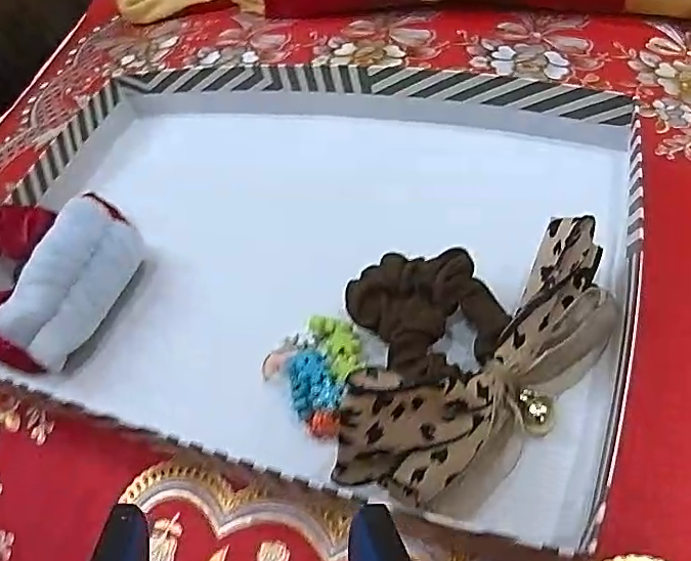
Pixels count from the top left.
From this vantage point, how far off is point (x=8, y=352)? Round it.
28 centimeters
Tell me the distance from the viewpoint to point (x=650, y=169). Round it.
30 centimeters
Estimate the camera's range to point (x=47, y=203). Round it.
36 centimeters
Please tell me the depth of point (x=229, y=484) as seen from the camera. Round it.
24 centimeters
How much farther away does point (x=465, y=155) sit than point (x=615, y=445)? Round it.
15 centimeters
distance camera point (x=287, y=69)
Round it.
35 centimeters
Estimate how far point (x=650, y=169) lies from point (x=47, y=203) in the physical scene. Round it.
35 centimeters
